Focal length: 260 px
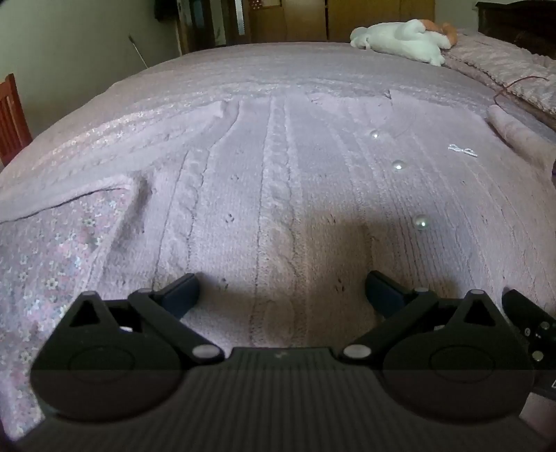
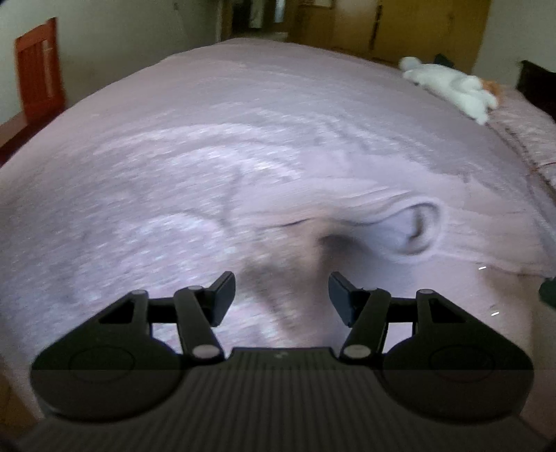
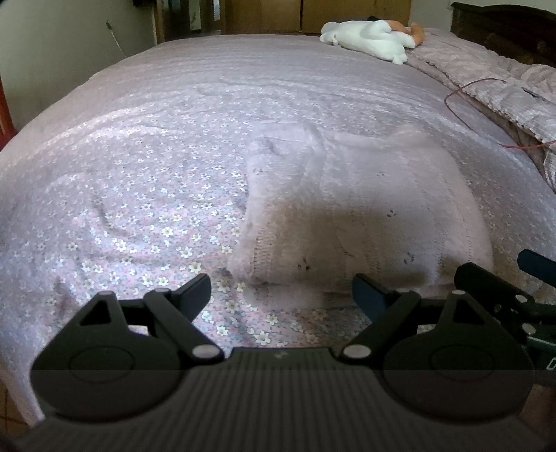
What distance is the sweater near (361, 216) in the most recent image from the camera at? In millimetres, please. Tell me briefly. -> Approximately 190 mm.
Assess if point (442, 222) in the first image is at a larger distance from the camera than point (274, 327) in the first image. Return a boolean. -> true
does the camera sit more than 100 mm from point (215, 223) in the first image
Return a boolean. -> true
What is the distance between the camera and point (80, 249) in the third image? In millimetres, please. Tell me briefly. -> Estimated at 203 mm.
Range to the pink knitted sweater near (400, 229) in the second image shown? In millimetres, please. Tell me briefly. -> Close to 279 mm.
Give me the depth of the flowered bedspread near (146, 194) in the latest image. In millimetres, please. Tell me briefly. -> 262 mm from the camera.
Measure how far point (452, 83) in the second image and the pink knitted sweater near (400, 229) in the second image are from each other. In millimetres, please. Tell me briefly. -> Around 1005 mm, point to point.
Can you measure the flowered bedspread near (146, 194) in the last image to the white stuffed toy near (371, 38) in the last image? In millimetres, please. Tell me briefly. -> Best guess: 1084 mm.
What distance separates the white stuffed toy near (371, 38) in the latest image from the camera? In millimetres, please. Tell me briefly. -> Roughly 859 mm.
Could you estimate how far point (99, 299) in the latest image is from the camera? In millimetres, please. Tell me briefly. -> That's 75 mm.
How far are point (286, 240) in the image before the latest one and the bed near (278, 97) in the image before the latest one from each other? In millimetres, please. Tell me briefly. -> The distance is about 392 mm.
